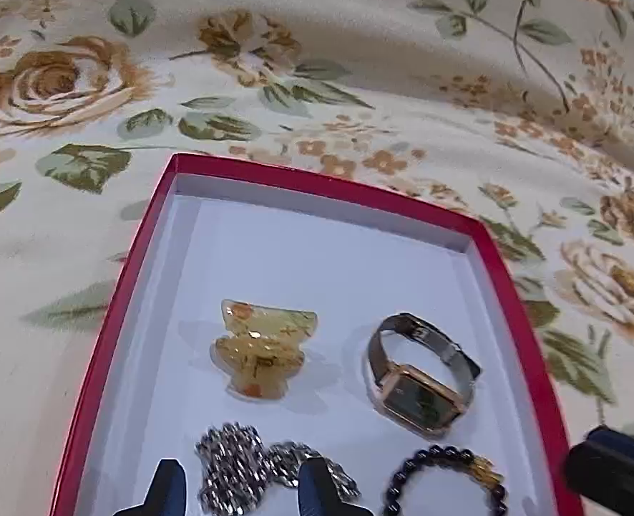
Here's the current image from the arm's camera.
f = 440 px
The camera sees the spot at x=86, y=467 at a depth of 12.9 centimeters.
Seen from the camera, of the spot at x=608, y=304 and the spot at x=455, y=319 the further one is the spot at x=608, y=304.
Of the spot at x=447, y=143 and the spot at x=177, y=384, the lower depth value goes to the spot at x=177, y=384.
